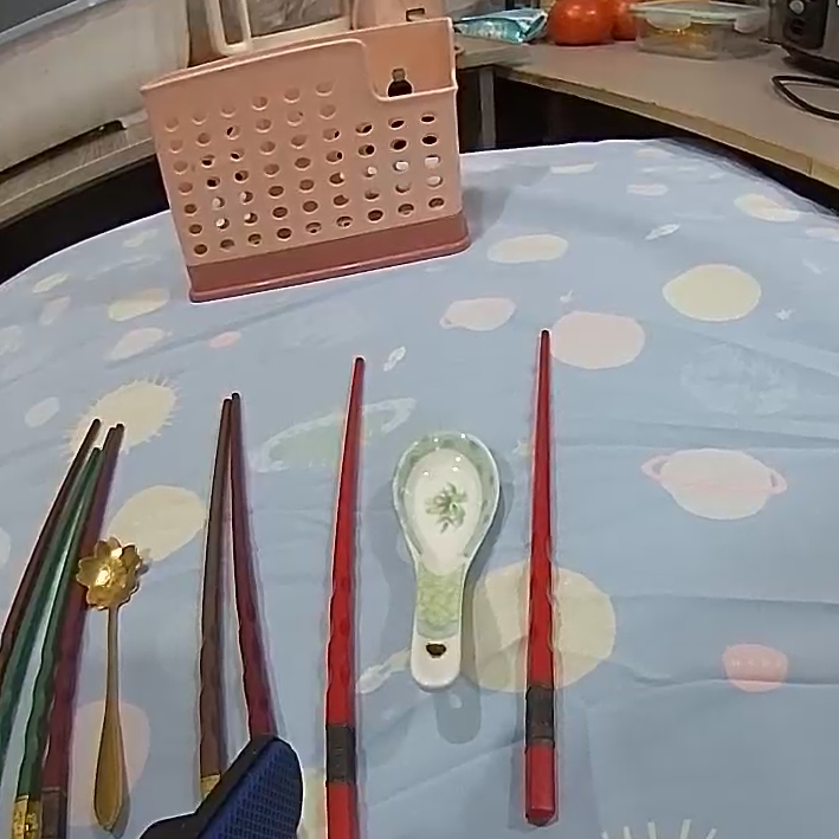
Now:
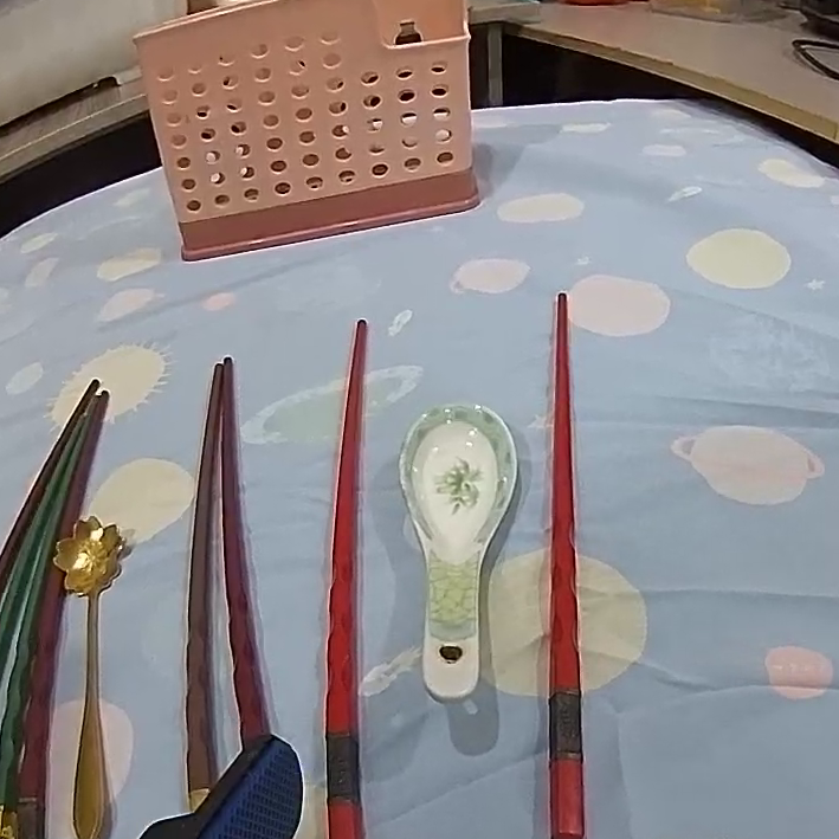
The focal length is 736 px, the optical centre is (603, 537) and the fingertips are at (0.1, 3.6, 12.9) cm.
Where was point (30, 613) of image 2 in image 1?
[53, 624]
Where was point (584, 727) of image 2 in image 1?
[557, 718]
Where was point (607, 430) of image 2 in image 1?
[584, 453]
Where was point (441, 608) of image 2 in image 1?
[428, 611]
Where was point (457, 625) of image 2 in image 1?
[441, 626]
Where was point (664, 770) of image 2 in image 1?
[632, 756]
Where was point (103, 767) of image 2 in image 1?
[122, 760]
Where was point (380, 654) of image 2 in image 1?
[375, 656]
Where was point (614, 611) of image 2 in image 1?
[587, 614]
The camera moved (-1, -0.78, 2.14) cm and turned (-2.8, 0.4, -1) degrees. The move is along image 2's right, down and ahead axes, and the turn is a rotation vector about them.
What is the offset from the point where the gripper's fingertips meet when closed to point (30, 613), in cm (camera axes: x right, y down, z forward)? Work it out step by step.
In image 1: (53, 624)
Lens distortion: noticeable, but triangulation still works here
Corrected for the turn = (53, 624) rotated by (2.8, -0.4, 1) degrees = (46, 578)
Disparity in y = 578 - 613 = -35 px
Pixels from centre = 578 - 537 = 41 px
Depth = (focal length * move down - pixels from centre * move ahead) / disparity = (736 * (-0.78) - 41 * 2.14) / (-35) = (-574.08 - 87.74) / (-35) = -661.82 / (-35) = 18.9 cm
Right of the camera: about -19.1 cm
Down from the camera: about 2.5 cm
Offset = (right, down, depth) - fingertips = (-19.1, 2.5, 18.9) - (0.1, 3.6, 12.9) = (-19.2, -1.1, 6.0) cm
Would closing now pinch that exact spot? no
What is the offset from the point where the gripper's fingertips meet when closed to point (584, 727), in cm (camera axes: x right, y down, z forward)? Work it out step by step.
In image 1: (557, 718)
Lens distortion: small
Corrected for the turn = (557, 718) rotated by (2.8, -0.4, 1) degrees = (550, 679)
Disparity in y = 679 - 727 = -48 px
Pixels from centre = 679 - 537 = 142 px
Depth = (focal length * move down - pixels from centre * move ahead) / disparity = (736 * (-0.78) - 142 * 2.14) / (-48) = (-574.08 - 303.88) / (-48) = -877.96 / (-48) = 18.3 cm
Right of the camera = (x - centre x) * depth / focal length = (584 - 603) * 18.3 / 736 = -0.5 cm
Down from the camera = (y - centre y) * depth / focal length = (727 - 537) * 18.3 / 736 = 4.7 cm
Offset = (right, down, depth) - fingertips = (-0.5, 4.7, 18.3) - (0.1, 3.6, 12.9) = (-0.6, 1.1, 5.4) cm
Would closing now pinch that exact spot? no
